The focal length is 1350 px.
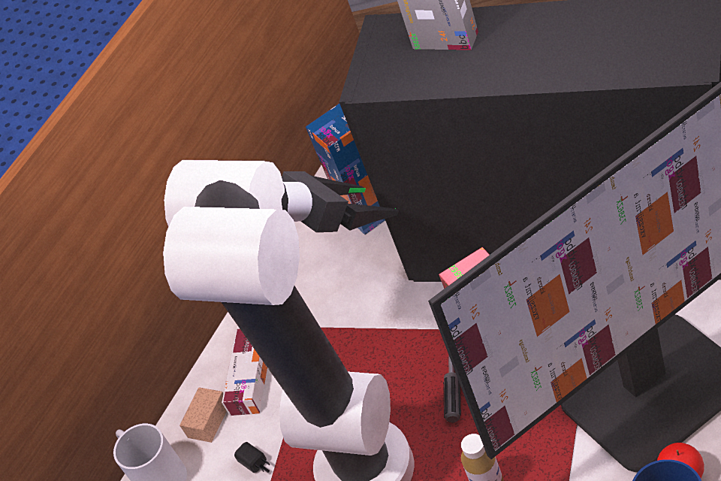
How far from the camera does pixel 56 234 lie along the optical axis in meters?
1.936

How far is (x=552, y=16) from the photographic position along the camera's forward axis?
182.3cm

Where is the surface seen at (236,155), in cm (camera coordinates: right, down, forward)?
(-21.0, -14.4, 228.4)

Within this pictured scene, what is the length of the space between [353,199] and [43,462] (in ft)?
2.031

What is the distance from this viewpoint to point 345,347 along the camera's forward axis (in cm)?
204.9

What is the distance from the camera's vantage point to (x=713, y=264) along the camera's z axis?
1.753 m

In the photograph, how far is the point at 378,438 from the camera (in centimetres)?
177.1

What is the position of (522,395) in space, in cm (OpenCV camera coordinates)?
(19.9, 19.1, 166.0)

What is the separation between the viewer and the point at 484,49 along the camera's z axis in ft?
5.958

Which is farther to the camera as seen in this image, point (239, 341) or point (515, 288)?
point (239, 341)

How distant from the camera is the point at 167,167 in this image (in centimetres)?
212.9

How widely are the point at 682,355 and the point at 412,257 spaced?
0.432 m

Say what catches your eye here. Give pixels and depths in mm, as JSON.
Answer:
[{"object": "screwdriver", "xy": [451, 395], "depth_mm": 1909}, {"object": "bottle", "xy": [478, 461], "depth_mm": 1758}]

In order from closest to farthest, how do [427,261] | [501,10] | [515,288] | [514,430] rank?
[515,288] < [514,430] < [501,10] < [427,261]

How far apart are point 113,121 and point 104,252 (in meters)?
0.198

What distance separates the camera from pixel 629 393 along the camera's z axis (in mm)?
1848

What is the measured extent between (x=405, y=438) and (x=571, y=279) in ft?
1.441

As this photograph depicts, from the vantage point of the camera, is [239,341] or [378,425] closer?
[378,425]
